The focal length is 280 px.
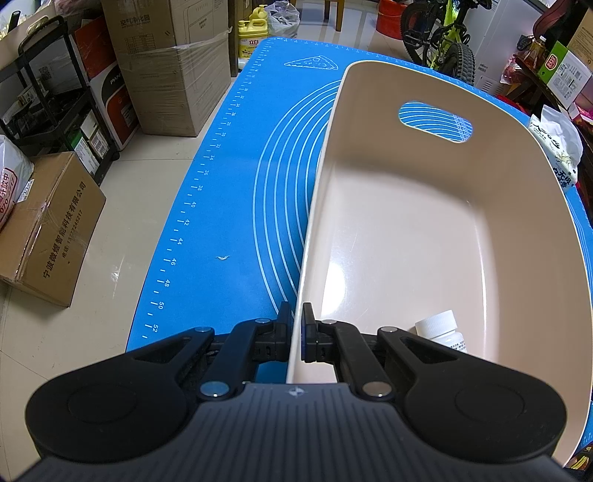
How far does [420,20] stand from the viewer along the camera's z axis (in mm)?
1151

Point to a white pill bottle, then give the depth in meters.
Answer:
[441, 330], 0.190 meters

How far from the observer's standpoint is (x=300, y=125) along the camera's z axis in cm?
31.1

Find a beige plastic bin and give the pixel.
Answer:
(400, 237)

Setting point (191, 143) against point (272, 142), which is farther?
point (191, 143)

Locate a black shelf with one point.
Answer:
(55, 92)

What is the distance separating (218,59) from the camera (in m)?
0.859

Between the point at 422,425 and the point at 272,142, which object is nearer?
the point at 422,425

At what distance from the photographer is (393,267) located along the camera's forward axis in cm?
23.9

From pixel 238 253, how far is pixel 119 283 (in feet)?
2.090

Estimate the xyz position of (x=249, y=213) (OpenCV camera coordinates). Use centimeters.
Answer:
(-4.5, -2.7, 25.0)

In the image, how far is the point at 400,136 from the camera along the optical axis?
0.252 metres

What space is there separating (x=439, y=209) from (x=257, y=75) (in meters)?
0.319

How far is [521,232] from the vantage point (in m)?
0.201

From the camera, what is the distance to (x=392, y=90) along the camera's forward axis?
0.694 ft

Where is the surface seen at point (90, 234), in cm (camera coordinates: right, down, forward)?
(-65.8, -2.5, 69.2)

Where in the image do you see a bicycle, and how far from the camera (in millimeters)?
(441,33), 683 millimeters

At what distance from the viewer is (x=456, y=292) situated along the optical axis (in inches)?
9.11

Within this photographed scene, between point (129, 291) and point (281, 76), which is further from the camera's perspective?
point (129, 291)

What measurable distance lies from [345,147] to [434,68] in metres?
0.725

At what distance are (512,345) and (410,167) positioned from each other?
0.212m
